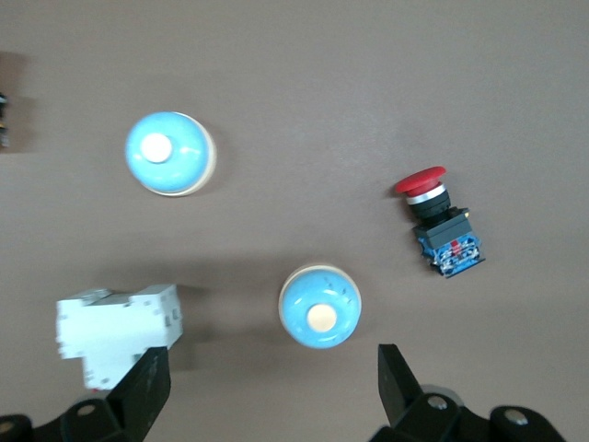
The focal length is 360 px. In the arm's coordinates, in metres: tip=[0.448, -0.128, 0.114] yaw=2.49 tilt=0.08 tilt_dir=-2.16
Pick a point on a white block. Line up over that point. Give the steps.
White block: pixel (107, 329)
Spot straight below the gripper: (281, 296)
Offset right in the picture ≈ -0.124 m
Offset up in the picture ≈ -0.018 m
Picture right, in the arm's axes = (cos(yaw), sin(yaw)) = (cos(2.49), sin(2.49)) = (-0.795, 0.606)
Picture up, in the arm's axes = (-sin(yaw), cos(yaw)) = (-0.606, -0.795)
Move = offset right * picture right + offset up * picture up = -0.124 * (-0.795, 0.606) + (-0.018) * (-0.606, -0.795) = (0.109, -0.061) m
Target = tip + move = (0.448, -0.128) + (0.109, -0.061) = (0.557, -0.189) m
Distance to move = sqrt(0.109^2 + (-0.061)^2) = 0.125 m
Lined up to begin with (within 0.02 m)? 0.125 >= 0.02, so no
